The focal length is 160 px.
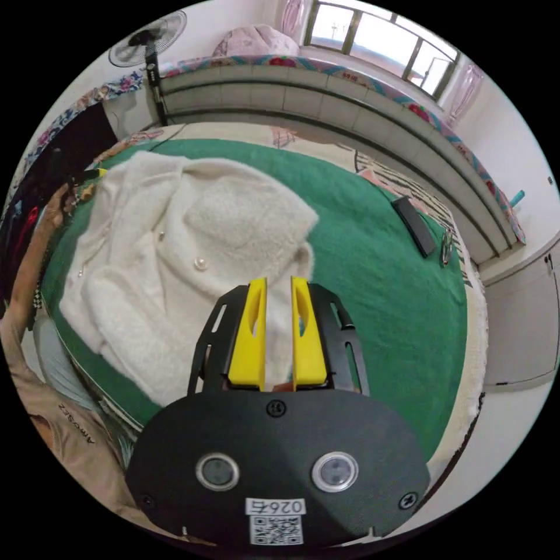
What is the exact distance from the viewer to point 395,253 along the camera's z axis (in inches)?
14.08

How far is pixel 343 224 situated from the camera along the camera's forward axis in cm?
36.4

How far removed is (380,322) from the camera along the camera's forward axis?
299 mm

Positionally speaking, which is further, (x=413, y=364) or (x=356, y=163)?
(x=356, y=163)

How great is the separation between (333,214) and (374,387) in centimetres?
39.7

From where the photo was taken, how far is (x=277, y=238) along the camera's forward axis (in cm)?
29.5

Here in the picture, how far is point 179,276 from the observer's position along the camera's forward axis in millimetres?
268

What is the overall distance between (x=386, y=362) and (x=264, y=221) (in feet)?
1.242

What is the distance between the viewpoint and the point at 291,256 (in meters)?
0.301

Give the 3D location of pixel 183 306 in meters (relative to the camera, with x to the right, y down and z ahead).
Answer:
(-0.171, 0.039, 0.258)

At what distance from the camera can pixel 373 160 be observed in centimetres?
51.3

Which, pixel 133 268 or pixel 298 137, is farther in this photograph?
pixel 298 137

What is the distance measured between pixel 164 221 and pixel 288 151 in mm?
430

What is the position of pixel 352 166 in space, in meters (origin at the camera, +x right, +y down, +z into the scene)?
(0.261, -0.424, 0.469)

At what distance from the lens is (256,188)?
1.052ft

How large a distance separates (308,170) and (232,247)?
328 mm

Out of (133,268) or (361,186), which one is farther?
(361,186)

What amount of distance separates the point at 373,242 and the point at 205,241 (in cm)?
37.9

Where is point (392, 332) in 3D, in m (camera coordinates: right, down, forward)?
(0.243, 0.103, 0.296)

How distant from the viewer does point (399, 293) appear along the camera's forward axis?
32.4 cm

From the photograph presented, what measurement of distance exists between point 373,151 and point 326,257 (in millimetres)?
1162
